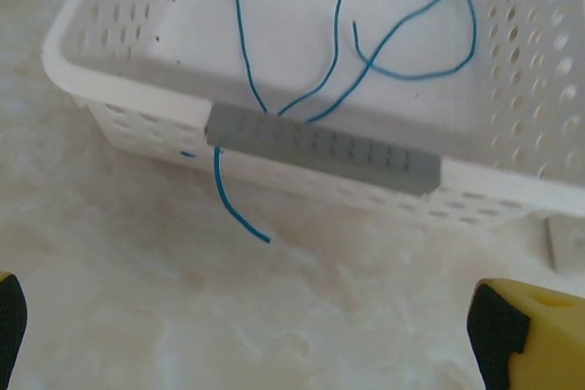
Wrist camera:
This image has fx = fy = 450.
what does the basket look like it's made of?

It looks like molded plastic.

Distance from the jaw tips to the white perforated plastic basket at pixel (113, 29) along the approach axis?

5.3 inches

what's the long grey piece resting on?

the basket's rim

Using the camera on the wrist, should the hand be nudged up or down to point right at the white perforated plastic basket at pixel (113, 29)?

Up

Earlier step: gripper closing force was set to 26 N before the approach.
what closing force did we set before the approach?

26 N

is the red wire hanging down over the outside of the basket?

The wire hanging there is blue, not red.

